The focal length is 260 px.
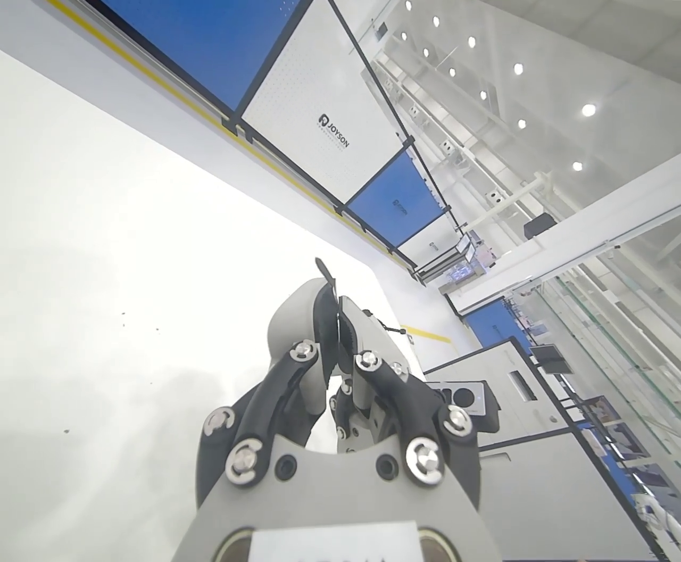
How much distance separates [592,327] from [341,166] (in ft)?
17.28

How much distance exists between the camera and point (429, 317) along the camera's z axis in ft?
10.37

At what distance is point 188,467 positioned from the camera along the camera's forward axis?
189mm

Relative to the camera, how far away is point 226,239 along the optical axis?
14.09 inches

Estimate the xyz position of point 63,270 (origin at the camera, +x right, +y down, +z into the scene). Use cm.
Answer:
(-22.6, -2.2, 19.2)

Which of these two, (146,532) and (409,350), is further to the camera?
(409,350)

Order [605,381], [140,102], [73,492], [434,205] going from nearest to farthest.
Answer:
1. [73,492]
2. [140,102]
3. [434,205]
4. [605,381]

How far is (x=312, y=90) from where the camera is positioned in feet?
5.90

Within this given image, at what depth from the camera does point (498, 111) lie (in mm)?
4741

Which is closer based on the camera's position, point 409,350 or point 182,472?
point 182,472

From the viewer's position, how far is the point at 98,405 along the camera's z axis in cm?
16.9

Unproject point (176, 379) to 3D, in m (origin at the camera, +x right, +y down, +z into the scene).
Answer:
(-0.147, 0.075, 0.214)

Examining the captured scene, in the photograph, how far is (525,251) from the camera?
3450mm

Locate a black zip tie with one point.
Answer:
[333,290]

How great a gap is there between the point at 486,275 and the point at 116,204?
445.2 cm

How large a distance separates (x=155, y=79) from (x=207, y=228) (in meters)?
1.98

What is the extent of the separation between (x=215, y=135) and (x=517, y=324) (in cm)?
465.5

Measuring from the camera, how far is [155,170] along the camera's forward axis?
0.32 metres
